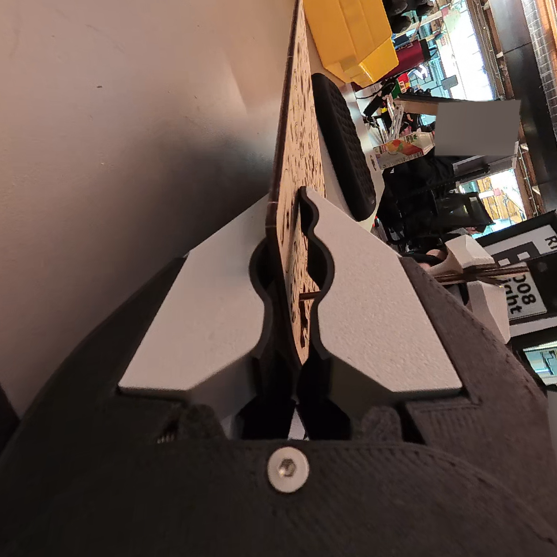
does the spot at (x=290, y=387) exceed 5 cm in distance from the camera Yes
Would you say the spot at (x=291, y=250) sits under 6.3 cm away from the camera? No
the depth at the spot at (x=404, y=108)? 125.7 cm
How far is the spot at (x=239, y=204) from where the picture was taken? 18.5 cm
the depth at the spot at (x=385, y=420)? 6.3 cm
